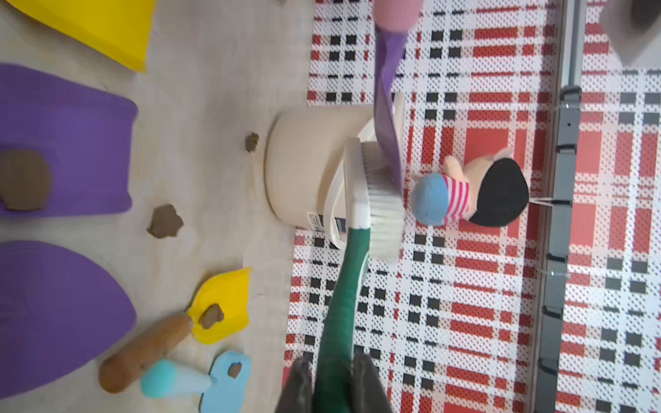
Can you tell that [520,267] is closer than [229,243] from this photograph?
No

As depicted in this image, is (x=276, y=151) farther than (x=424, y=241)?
No

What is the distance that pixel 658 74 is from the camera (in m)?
0.503

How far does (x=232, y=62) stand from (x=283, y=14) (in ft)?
0.563

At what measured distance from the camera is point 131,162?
0.231 metres

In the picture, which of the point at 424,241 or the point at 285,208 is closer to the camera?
the point at 285,208

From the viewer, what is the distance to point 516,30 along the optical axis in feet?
1.844

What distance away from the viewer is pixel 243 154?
1.268ft

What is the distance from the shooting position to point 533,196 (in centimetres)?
55.3

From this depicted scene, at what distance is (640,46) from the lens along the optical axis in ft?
0.372

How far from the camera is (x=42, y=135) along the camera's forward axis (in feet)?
0.548

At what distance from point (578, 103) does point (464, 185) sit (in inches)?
8.96

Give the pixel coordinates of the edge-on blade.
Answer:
(387,120)

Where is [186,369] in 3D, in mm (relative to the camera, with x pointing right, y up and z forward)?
(-125, -131, 274)

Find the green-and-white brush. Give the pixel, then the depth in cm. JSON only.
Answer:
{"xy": [344, 296], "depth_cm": 11.1}

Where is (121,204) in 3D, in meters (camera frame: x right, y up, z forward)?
(-0.134, 0.001, 0.201)

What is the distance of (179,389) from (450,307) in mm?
482

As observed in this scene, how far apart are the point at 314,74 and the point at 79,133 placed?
0.547 metres

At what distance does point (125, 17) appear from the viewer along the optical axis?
0.198 metres
